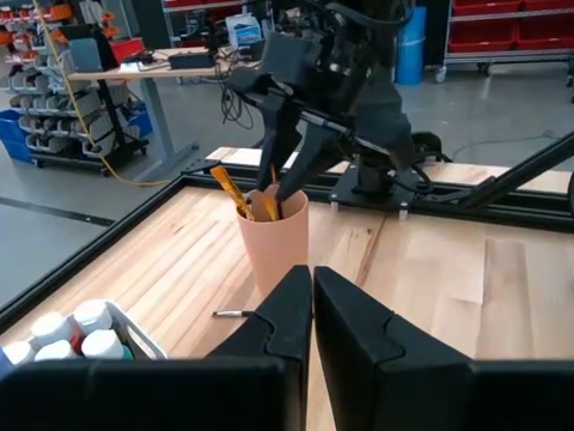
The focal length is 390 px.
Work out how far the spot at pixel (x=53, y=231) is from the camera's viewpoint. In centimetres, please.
241.3 cm.
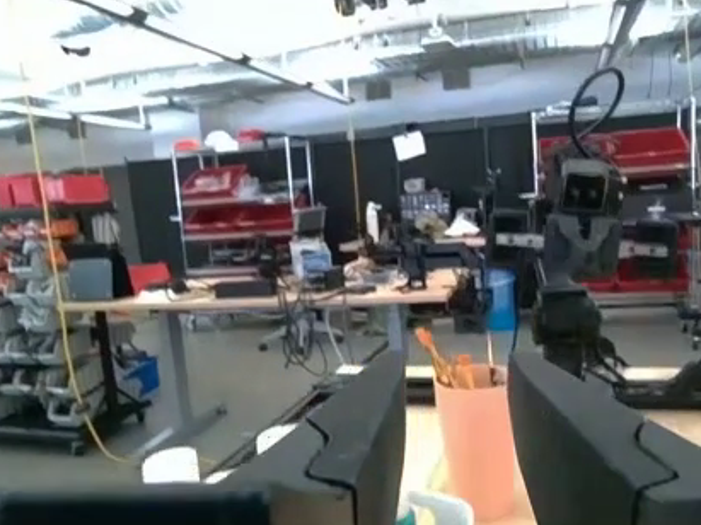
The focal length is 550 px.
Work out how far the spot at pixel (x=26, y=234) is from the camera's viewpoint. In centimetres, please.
293.0 cm.
